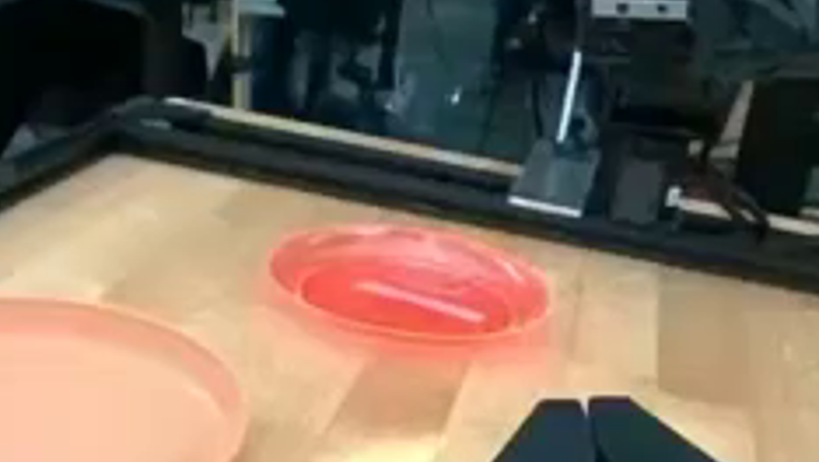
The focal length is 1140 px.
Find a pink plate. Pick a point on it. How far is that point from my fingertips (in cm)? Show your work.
Where the fingertips would meet: at (577, 445), depth ≈ 11.0 cm
Pink plate: at (411, 281), depth ≈ 66.5 cm
Ahead = object depth − fingertip depth = 66.5 − 11.0 = 55.5 cm
Right of the fingertips ≈ -4.6 cm
Down from the fingertips ≈ 0.1 cm
Straight-line distance = √(ahead² + right² + down²) = √(55.5² + (-4.6)² + 0.1²) = 55.7 cm
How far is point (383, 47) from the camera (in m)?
3.531
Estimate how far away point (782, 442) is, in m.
0.554
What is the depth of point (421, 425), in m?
0.514
